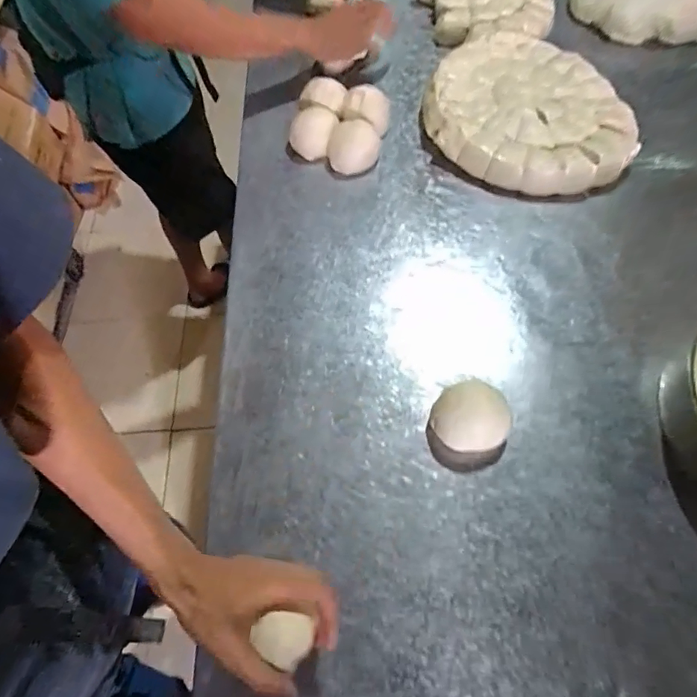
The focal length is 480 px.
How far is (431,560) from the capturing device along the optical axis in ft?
1.580

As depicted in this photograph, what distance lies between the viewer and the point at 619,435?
1.727ft

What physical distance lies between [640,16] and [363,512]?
0.981 metres

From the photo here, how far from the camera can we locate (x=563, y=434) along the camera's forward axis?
533 millimetres

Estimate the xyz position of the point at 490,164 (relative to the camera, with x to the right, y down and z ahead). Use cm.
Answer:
(20.6, -26.7, 69.3)

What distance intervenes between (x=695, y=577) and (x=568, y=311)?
1.010 feet

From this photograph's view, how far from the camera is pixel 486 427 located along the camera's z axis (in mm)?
514

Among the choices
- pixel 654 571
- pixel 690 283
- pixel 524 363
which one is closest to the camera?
pixel 654 571

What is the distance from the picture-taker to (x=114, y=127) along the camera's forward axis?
83.3 cm

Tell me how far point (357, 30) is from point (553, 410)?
0.666 meters

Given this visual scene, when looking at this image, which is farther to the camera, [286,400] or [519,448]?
[286,400]

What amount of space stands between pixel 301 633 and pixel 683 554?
371 mm

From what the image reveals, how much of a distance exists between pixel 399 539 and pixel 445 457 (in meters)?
0.097

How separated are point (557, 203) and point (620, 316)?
0.190 metres

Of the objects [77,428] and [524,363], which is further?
[524,363]

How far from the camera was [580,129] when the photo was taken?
701 mm

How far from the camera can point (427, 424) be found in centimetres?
53.9

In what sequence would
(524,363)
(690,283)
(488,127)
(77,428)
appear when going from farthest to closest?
(488,127) → (690,283) → (524,363) → (77,428)

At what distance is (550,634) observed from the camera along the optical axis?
0.444 meters

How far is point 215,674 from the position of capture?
436 millimetres

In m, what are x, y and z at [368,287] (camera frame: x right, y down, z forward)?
(0.026, -0.081, 0.636)

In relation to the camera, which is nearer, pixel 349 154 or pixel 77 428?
pixel 77 428

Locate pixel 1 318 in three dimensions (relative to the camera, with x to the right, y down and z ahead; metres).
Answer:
(-0.246, -0.021, 0.340)
